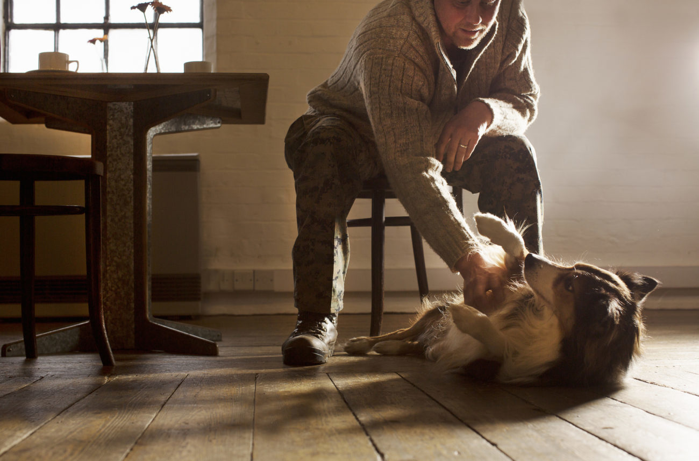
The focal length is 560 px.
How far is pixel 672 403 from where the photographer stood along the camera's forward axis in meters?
1.04

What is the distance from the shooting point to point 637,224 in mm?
3477

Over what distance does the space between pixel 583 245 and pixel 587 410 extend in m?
2.67

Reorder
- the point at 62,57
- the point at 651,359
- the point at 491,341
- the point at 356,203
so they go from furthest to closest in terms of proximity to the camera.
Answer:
the point at 356,203, the point at 62,57, the point at 651,359, the point at 491,341

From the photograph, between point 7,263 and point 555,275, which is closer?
point 555,275

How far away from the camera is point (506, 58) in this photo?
68.9 inches

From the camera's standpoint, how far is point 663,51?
349cm

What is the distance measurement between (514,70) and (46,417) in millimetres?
1542

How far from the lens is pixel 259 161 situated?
10.7ft

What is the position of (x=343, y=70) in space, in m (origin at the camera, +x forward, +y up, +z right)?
(1.74, 0.49, -0.02)

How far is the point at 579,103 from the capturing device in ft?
11.3

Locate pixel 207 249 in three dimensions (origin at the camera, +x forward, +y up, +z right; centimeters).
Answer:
(324, -11, -82)

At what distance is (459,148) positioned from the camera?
1.52 m

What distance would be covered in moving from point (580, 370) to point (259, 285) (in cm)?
229

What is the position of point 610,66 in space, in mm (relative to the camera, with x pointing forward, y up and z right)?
(3449, 1005, 1600)

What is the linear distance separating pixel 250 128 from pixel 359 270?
3.40 ft

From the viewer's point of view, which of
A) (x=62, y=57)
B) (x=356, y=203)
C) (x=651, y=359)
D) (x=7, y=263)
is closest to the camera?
(x=651, y=359)

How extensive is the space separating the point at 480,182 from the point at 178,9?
8.39 ft

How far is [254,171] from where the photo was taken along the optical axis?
10.7 ft

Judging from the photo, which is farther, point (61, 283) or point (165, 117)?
point (61, 283)

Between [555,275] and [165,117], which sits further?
[165,117]

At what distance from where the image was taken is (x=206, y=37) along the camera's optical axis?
3355 millimetres

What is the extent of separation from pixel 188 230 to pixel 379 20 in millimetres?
1700
